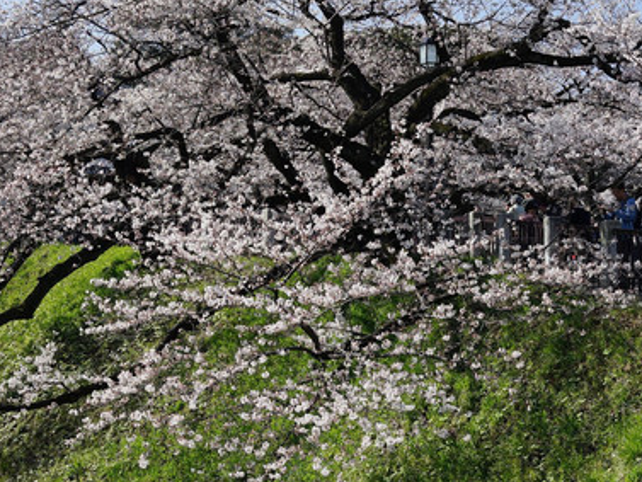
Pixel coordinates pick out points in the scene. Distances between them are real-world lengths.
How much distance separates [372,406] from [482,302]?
91.7 inches

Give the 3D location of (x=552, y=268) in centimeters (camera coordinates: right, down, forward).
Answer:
(265, 30, 1283)

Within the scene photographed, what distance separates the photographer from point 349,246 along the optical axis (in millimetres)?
13893

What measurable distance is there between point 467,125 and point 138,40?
4.97m

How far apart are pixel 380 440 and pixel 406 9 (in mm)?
6492

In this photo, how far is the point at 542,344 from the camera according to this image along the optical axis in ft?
40.7

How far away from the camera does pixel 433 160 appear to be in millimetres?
14505

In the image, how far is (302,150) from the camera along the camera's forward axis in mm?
16460

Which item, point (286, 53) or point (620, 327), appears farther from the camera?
point (286, 53)

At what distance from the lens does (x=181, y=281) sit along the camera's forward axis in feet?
46.1

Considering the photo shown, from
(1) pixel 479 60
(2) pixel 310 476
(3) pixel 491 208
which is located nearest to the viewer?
(2) pixel 310 476

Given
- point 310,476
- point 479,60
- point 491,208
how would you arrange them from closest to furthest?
point 310,476, point 479,60, point 491,208

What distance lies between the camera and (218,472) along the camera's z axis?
40.7ft

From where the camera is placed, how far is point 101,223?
14911 millimetres

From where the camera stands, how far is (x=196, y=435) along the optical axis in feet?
41.8

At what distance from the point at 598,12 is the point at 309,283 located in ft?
18.4

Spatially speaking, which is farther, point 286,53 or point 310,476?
point 286,53

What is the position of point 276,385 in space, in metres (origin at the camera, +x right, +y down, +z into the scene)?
(-0.56, 1.75, 13.35)

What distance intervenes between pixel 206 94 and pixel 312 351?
468cm

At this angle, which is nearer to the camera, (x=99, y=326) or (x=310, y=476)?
(x=310, y=476)

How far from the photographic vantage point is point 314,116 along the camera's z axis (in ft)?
54.6

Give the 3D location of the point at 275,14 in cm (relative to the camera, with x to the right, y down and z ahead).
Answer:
(-66, -320, 1517)

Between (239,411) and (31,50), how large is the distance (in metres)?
6.30
